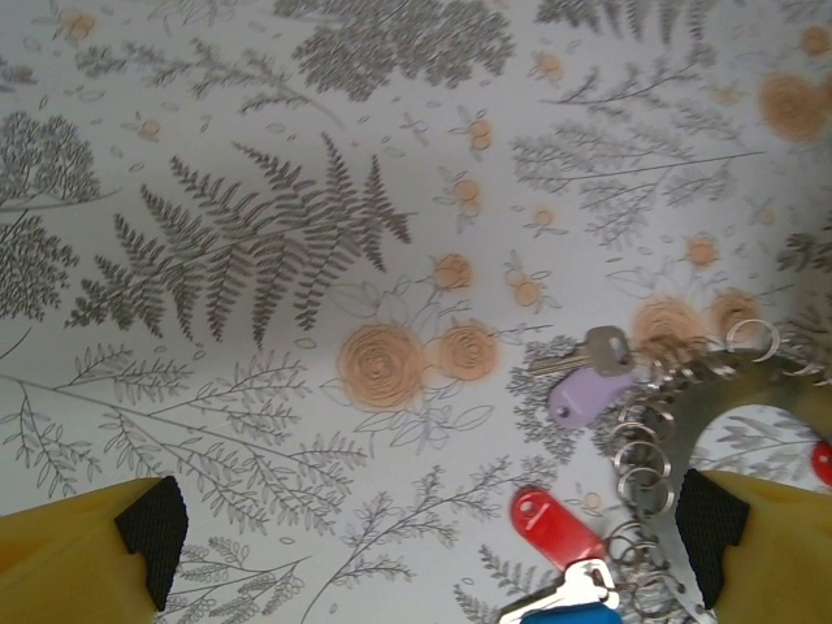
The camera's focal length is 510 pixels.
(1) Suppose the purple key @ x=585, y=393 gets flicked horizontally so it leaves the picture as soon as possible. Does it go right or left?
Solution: right
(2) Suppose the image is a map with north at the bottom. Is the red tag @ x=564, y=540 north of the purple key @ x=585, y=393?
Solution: yes
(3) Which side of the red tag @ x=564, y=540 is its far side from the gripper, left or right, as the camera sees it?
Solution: right
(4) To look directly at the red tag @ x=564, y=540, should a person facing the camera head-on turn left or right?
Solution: left
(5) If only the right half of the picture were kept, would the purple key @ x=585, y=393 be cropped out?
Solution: no
